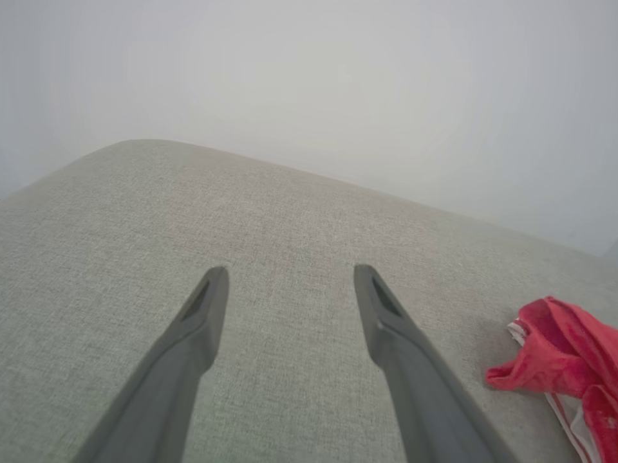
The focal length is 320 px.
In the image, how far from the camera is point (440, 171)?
593 mm

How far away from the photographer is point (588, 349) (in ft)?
0.615

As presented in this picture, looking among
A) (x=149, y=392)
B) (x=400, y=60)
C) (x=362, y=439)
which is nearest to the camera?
(x=149, y=392)

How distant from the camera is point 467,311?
24.7 cm

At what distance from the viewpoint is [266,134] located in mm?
595

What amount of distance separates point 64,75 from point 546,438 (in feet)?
2.636

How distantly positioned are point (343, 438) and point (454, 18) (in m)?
0.564

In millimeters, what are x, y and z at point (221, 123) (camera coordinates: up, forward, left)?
(205, 588, 166)

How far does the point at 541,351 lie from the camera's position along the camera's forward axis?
0.190 m

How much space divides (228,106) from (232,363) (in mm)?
504

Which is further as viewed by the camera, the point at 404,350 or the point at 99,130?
the point at 99,130

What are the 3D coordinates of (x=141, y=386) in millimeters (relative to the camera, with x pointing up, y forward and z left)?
(-31, 61, 33)

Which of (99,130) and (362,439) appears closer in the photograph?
(362,439)

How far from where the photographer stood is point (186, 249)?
0.243m

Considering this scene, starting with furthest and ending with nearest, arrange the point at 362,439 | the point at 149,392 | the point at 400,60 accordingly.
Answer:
the point at 400,60 > the point at 362,439 > the point at 149,392

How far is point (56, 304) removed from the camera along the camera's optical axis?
7.53 inches

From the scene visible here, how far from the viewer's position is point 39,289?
197 mm

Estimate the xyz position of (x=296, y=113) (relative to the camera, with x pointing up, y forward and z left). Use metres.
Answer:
(0.215, 0.569, 0.023)

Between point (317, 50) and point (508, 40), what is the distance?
294mm

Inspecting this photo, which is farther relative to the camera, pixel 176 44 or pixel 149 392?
pixel 176 44

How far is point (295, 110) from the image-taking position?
1.858 ft

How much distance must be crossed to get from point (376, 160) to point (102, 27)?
532 millimetres

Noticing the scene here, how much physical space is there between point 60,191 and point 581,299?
0.484 m
